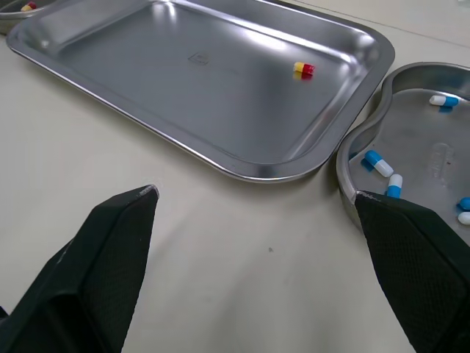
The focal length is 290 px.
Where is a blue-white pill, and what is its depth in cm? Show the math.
Position in the image: (372, 157)
Endpoints: (367, 152), (391, 174)
Span in pixels = sqrt((391 - 367)^2 + (174 - 152)^2) = 33 px
Real span: about 2.0 cm
Distance = focal length * real span / span in pixels = 290 * 2.0 / 33 = 17.6 cm
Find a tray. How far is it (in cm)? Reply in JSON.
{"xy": [198, 70], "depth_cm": 26.0}
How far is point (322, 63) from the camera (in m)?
0.265
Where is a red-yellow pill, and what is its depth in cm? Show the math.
Position in the image: (304, 68)
Endpoints: (294, 65), (313, 70)
Span in pixels = sqrt((313 - 294)^2 + (70 - 65)^2) = 20 px
Real span: about 1.8 cm
Distance = focal length * real span / span in pixels = 290 * 1.8 / 20 = 26.1 cm
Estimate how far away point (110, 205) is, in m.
0.076
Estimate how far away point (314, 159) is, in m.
0.166
